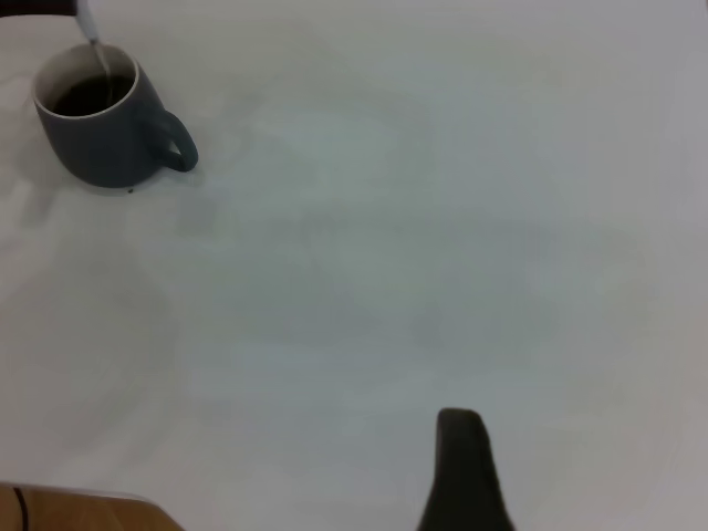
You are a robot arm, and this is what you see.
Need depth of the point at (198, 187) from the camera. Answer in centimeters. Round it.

It's about 58 centimeters away.

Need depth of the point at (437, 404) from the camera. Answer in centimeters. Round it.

It's about 48 centimeters away.

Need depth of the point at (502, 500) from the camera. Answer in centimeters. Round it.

It's about 44 centimeters away.

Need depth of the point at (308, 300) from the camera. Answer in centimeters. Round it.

It's about 52 centimeters away.

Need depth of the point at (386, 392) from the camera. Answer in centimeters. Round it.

It's about 49 centimeters away.

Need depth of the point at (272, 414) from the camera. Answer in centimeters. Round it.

It's about 48 centimeters away.

